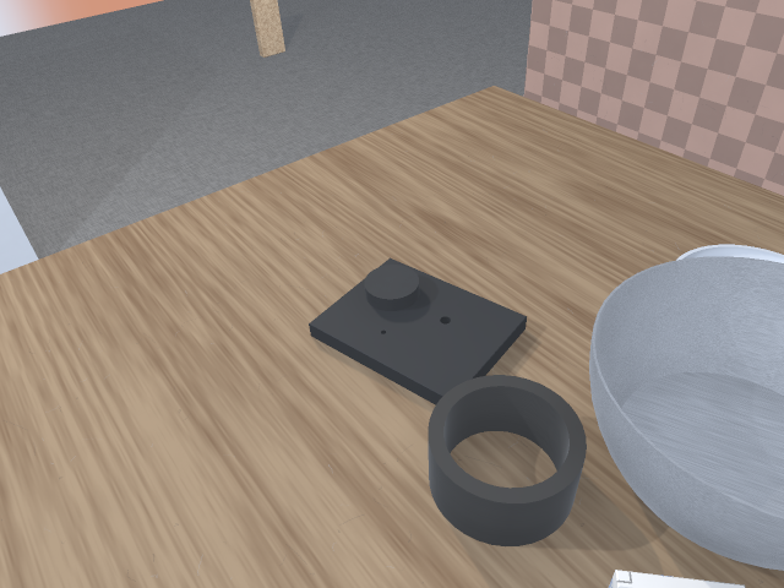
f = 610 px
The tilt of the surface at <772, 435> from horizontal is 0°.
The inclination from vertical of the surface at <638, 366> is 29°.
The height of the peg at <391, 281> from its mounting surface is 13mm.
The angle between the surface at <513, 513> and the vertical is 0°.
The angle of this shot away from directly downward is 50°.
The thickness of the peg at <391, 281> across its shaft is 47mm.
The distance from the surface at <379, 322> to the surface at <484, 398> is 129mm.
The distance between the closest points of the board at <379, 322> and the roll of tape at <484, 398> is 13mm.
